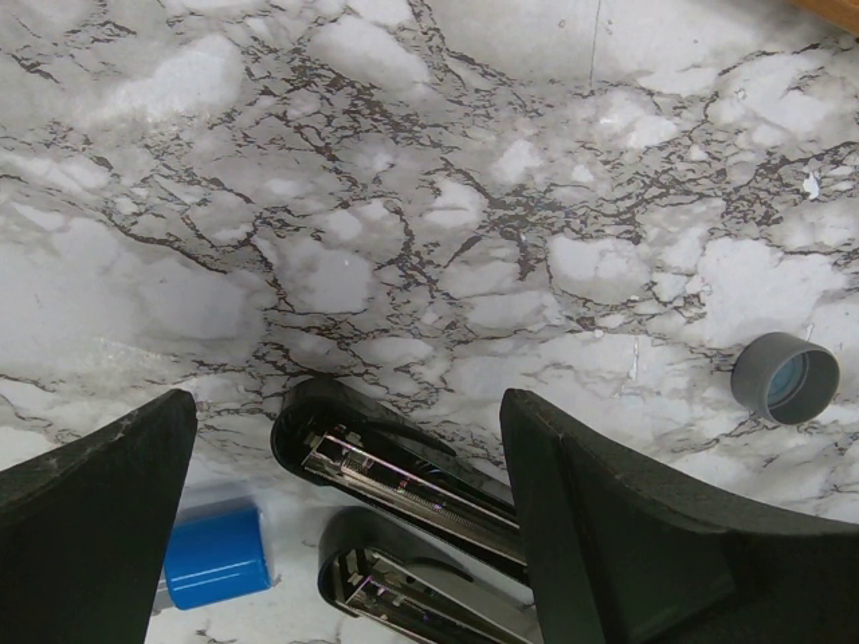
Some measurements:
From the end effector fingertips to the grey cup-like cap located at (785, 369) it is 7 in.
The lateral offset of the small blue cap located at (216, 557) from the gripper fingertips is 2 in left.
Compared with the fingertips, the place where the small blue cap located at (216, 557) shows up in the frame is lower.
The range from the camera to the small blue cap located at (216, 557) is 7 in.
